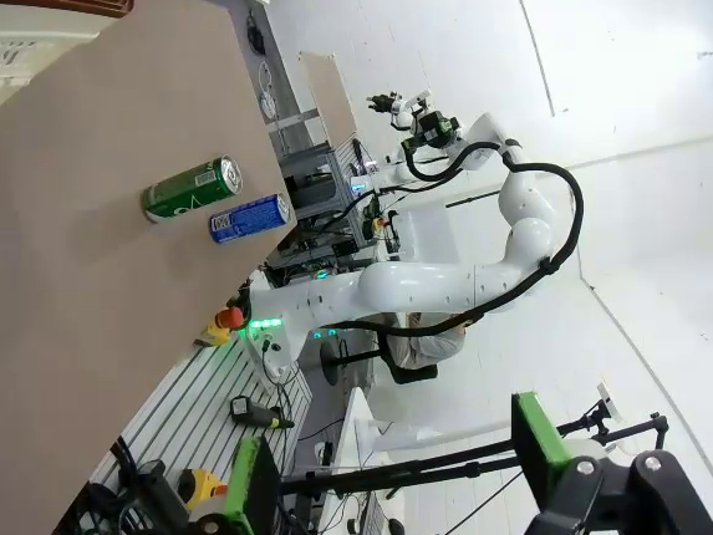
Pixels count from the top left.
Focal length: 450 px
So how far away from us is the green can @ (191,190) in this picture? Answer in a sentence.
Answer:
Relative to the camera, the green can @ (191,190) sits at a depth of 20.9 in.
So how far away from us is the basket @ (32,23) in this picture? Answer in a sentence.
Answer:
Relative to the camera, the basket @ (32,23) sits at a depth of 7.7 in.
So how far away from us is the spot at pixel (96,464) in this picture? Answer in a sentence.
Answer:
Relative to the camera, the spot at pixel (96,464) sits at a depth of 14.8 in.
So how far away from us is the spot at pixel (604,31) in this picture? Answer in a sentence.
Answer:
Relative to the camera, the spot at pixel (604,31) sits at a depth of 139.9 in.
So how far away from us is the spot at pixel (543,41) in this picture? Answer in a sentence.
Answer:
Relative to the camera, the spot at pixel (543,41) sits at a depth of 148.9 in.
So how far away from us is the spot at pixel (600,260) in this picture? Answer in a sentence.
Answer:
Relative to the camera, the spot at pixel (600,260) sits at a depth of 169.9 in.
